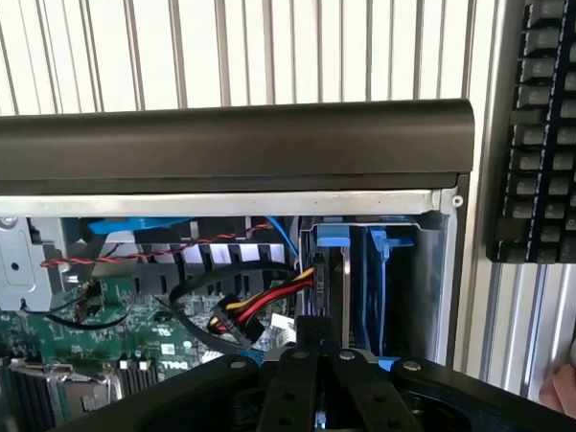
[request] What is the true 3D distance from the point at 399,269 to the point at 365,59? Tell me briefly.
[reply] The point at 365,59 lies at a distance from the point at 399,269 of about 7.1 inches.
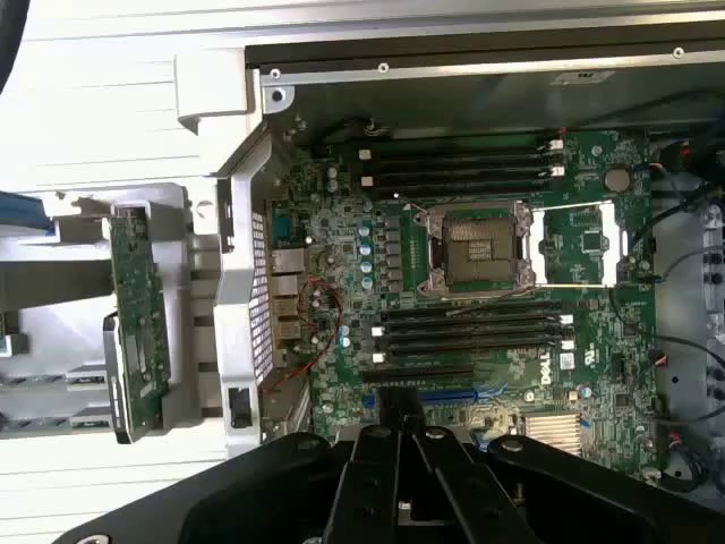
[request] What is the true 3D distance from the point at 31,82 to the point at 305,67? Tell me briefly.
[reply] The point at 305,67 lies at a distance from the point at 31,82 of about 12.1 inches.
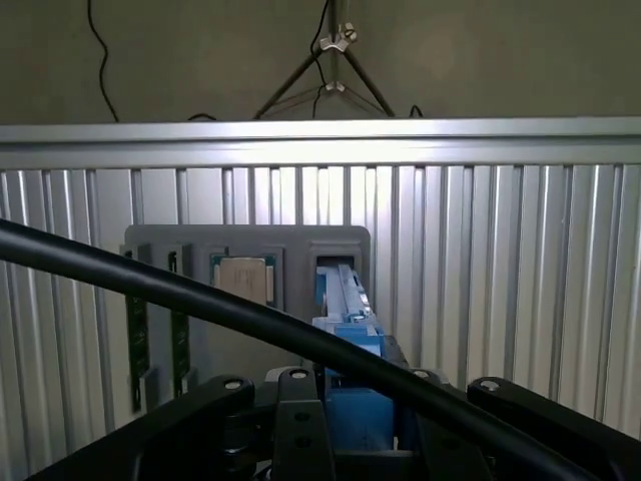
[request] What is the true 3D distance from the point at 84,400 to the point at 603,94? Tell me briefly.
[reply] The point at 603,94 lies at a distance from the point at 84,400 of about 58.0 inches.
